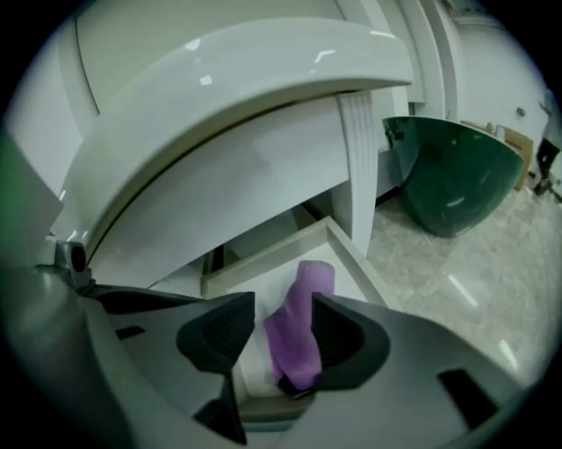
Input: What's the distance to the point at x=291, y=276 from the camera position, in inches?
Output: About 9.1 inches.
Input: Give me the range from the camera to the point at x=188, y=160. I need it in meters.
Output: About 0.081 meters.
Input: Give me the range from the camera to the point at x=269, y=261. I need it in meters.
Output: About 0.228 meters.
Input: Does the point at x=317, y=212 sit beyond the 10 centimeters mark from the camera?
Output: Yes.
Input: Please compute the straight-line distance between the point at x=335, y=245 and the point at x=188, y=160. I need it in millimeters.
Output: About 222 millimeters.
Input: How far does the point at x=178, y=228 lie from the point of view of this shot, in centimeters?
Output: About 10.8 centimeters.
